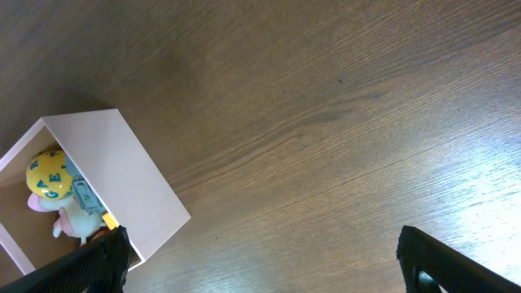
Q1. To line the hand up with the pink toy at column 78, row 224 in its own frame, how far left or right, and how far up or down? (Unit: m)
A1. 0.262 metres to the left, then 0.190 metres down

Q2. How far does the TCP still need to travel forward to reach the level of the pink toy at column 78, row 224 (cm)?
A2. 22.4 centimetres

